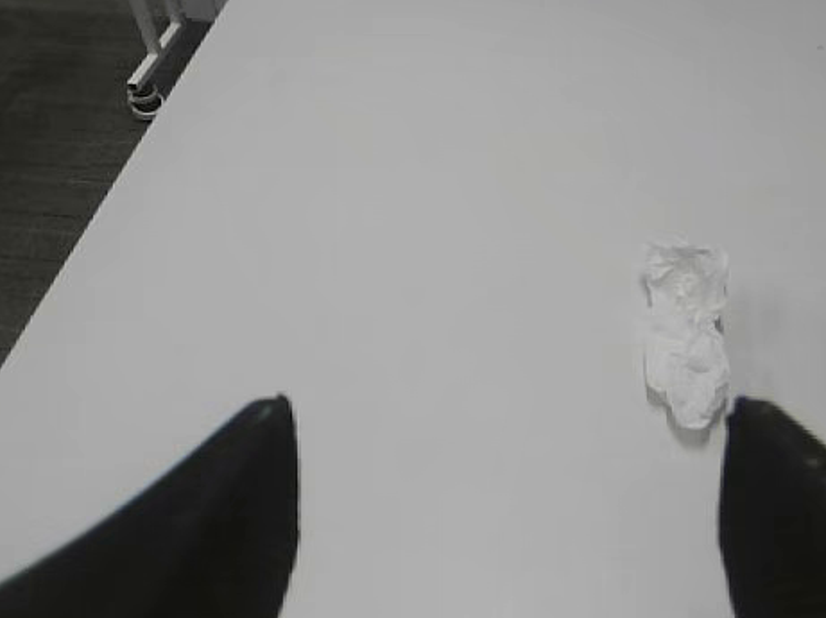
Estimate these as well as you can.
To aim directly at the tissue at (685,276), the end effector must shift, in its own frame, down.
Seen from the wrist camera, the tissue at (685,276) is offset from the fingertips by 3.7 inches right.
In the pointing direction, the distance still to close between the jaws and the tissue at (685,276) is 12.1 inches.
